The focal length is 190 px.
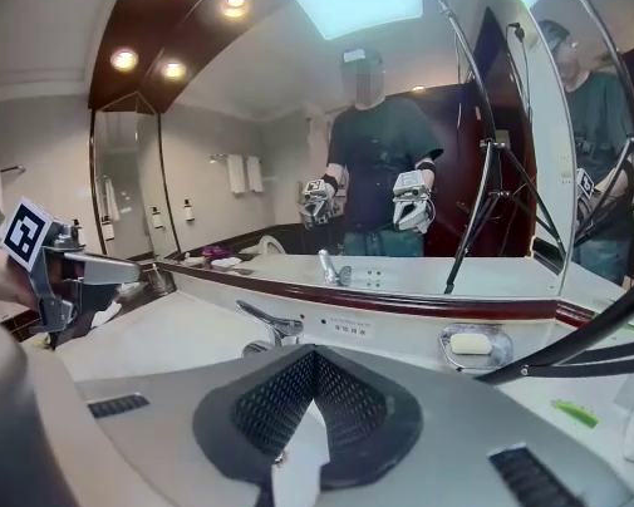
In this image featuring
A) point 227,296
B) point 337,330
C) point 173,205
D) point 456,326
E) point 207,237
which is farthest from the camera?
point 207,237

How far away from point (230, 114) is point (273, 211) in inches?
43.87

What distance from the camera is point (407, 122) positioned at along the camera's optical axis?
2.135 ft

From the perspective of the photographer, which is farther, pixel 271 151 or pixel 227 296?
pixel 271 151

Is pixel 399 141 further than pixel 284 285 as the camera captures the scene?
Yes

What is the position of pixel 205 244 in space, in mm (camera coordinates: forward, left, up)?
(1453, 940, 74)

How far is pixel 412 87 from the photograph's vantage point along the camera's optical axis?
1.174 metres

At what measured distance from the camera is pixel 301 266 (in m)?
0.958

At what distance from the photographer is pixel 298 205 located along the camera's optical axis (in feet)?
6.526

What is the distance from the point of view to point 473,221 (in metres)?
0.355

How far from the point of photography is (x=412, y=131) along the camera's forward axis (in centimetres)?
64.9

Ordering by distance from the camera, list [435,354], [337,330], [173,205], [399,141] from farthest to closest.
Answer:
[173,205] → [399,141] → [337,330] → [435,354]

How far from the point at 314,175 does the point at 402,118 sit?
1.281 m

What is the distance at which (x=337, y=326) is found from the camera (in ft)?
1.209

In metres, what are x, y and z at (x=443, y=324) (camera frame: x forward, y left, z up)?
(0.259, -0.201, -0.114)

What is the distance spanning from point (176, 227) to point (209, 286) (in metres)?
0.995

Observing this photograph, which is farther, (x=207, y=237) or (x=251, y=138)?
(x=251, y=138)

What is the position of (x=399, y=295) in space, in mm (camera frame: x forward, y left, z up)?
(297, -138, -71)

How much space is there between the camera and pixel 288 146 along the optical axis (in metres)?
1.832

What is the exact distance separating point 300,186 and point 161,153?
4.274 feet

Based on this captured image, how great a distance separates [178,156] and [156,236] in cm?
63.9

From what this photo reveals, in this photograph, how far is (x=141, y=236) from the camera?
103.2 centimetres

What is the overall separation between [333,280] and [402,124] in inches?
28.26
